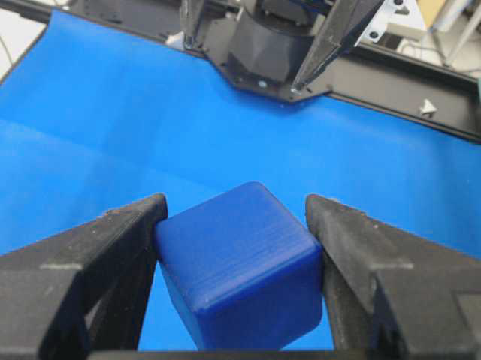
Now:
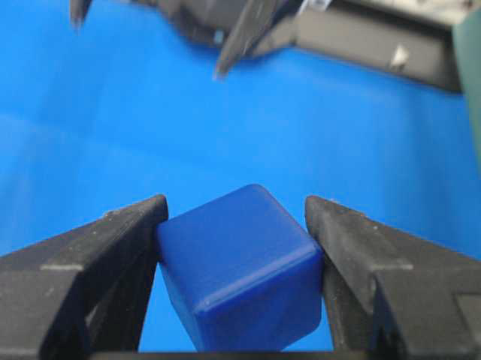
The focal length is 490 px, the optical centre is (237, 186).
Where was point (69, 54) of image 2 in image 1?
[130, 95]
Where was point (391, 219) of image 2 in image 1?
hidden
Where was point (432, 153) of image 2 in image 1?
[461, 195]
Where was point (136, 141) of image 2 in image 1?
[188, 172]
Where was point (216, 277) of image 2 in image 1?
moved
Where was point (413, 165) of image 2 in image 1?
[443, 205]
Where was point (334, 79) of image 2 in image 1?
[367, 125]
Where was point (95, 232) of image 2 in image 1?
on the gripper
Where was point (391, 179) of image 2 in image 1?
[422, 217]
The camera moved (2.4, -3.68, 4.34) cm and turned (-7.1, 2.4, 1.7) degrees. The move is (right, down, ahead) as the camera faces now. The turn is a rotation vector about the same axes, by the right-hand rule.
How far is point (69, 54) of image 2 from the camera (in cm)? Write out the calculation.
Match in image 1: (130, 95)
Lens distortion: small
With the camera's turn undone = (130, 95) rotated by (7.1, -2.4, -1.7) degrees = (101, 33)
Shift in x = 101 - 69 = 32 px
Pixels from centre = 101 - 237 = -136 px
Depth = (focal length · move right - pixels from centre · move ahead) / shift = (490 · 2.4 - (-136) · 4.34) / 32 = (1176 - (-590.24)) / 32 = 1766.24 / 32 = 55.2 cm
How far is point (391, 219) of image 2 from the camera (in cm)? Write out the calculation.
Match in image 1: hidden, so can't triangulate
Depth ≈ 55.3 cm
